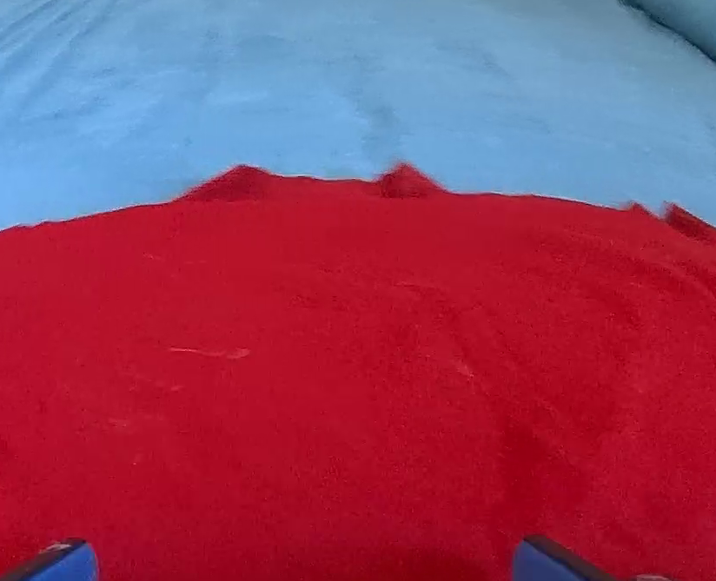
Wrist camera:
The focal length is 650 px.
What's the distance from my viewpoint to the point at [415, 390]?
Close to 200 millimeters.
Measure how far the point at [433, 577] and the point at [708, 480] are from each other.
Roughly 99 millimeters.
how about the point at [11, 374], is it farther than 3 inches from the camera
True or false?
true
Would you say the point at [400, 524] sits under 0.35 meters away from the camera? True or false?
true
